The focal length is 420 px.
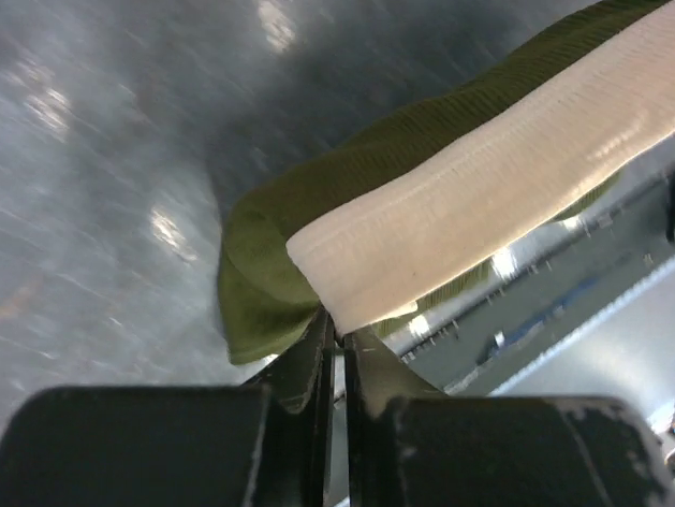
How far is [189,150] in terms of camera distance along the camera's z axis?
0.585 ft

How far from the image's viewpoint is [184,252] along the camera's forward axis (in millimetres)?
200

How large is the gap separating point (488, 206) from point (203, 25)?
125 millimetres

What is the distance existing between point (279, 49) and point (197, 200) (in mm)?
73

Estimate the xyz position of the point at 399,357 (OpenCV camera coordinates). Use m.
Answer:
(0.046, 0.076, 0.307)

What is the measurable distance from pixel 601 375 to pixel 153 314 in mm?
481

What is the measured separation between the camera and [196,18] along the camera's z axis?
15.7 cm

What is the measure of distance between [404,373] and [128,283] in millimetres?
158

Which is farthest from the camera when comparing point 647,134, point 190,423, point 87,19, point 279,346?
point 279,346

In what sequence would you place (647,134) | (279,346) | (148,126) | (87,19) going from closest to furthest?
(647,134), (87,19), (148,126), (279,346)

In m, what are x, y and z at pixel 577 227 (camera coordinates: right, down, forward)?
(0.185, -0.020, 0.319)

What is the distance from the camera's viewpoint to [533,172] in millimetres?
114

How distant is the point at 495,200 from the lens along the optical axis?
0.115 meters

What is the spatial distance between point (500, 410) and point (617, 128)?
0.115 metres

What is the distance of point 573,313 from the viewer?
37.3 centimetres

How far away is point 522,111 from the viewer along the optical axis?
0.399 ft

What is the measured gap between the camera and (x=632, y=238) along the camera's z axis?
0.355 m

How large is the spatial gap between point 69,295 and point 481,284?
0.835 ft

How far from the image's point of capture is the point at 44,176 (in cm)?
16.2

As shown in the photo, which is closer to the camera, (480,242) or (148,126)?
(480,242)

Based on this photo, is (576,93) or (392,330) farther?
(392,330)

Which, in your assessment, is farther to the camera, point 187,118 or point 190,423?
point 187,118

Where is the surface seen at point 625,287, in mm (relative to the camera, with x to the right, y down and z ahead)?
(270, 32, 386)
